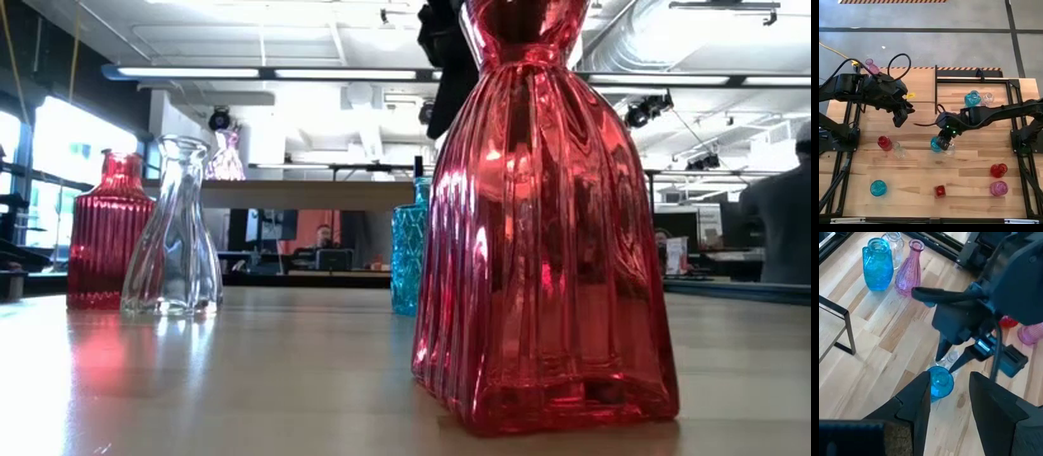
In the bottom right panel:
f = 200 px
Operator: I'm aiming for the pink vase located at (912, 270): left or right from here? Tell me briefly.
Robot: Horizontally, the pink vase located at (912, 270) is offset from the gripper to the left.
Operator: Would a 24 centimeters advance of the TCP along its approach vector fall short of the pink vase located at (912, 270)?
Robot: Yes.
